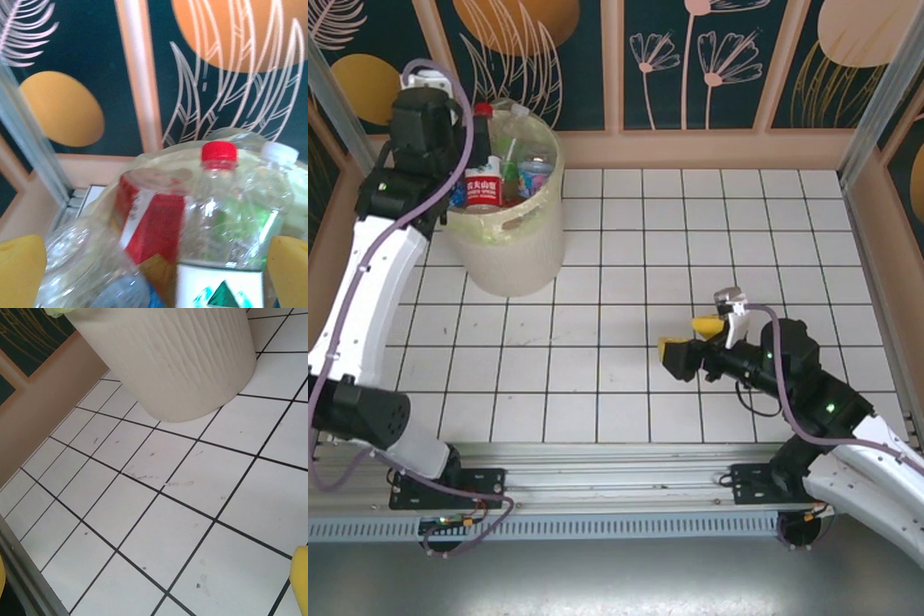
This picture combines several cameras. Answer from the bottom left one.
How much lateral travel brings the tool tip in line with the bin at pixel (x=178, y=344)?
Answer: Roughly 4.6 centimeters right for the bin at pixel (x=178, y=344).
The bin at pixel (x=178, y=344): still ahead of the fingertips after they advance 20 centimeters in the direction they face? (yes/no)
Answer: Yes
